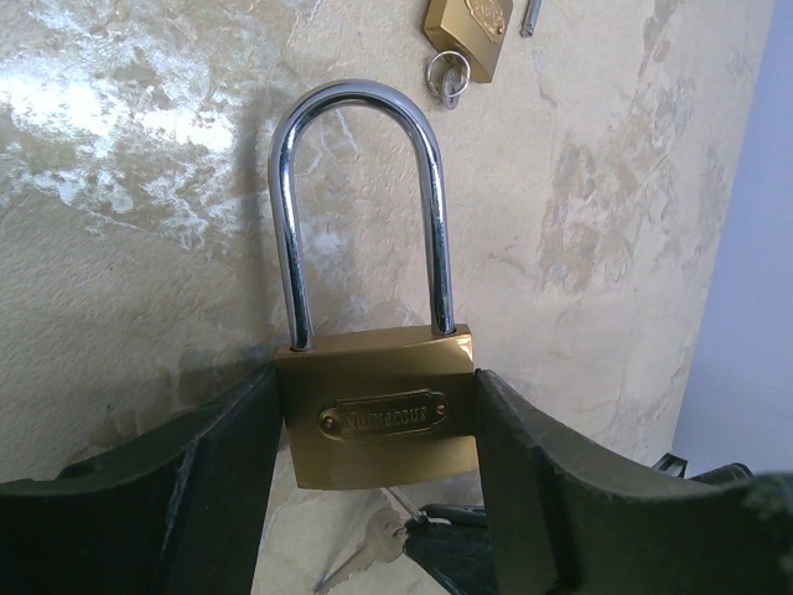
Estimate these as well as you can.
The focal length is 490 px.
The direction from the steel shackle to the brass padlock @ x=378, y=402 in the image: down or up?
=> Down
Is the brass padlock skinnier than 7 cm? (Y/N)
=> Y
